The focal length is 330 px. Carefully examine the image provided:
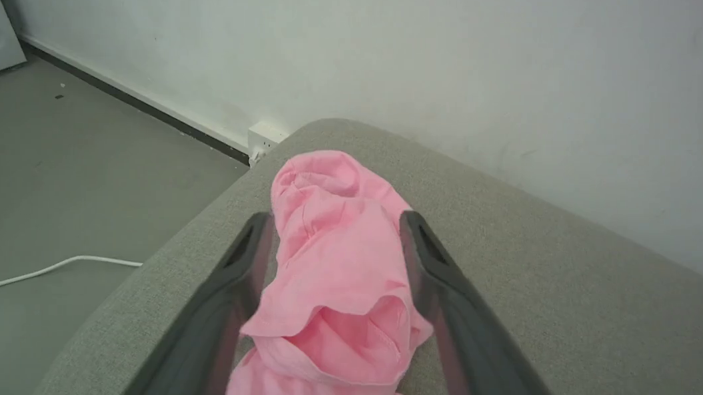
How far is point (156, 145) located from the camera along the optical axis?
36.19 inches

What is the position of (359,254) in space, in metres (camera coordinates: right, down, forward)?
(0.005, 0.040, 0.239)

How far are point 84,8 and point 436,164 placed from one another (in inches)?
41.24

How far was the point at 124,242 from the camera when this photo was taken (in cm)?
70.4

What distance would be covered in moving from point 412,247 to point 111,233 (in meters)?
0.823

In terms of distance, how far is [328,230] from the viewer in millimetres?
286

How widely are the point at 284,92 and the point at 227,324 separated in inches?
27.67

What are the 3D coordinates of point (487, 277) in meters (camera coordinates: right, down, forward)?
(0.135, 0.079, 0.337)

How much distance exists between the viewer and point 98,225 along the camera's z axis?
0.721 m

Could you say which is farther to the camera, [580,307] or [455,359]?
[580,307]

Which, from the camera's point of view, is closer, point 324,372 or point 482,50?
point 324,372

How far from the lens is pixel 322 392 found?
0.737ft

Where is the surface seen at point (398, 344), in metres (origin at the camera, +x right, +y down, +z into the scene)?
(0.030, 0.095, 0.220)

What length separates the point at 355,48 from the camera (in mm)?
578

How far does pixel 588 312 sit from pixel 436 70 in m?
0.399

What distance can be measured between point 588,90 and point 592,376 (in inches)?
14.91

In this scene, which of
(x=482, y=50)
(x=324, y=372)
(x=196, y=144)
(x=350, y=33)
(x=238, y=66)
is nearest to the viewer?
(x=324, y=372)

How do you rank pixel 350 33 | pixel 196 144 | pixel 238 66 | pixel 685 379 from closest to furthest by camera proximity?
1. pixel 685 379
2. pixel 350 33
3. pixel 238 66
4. pixel 196 144

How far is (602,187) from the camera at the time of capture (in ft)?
1.776

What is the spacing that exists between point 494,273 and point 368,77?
1.357 ft

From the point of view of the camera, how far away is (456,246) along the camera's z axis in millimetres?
359

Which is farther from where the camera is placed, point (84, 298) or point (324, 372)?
point (84, 298)

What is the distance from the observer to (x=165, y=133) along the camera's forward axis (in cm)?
95.9
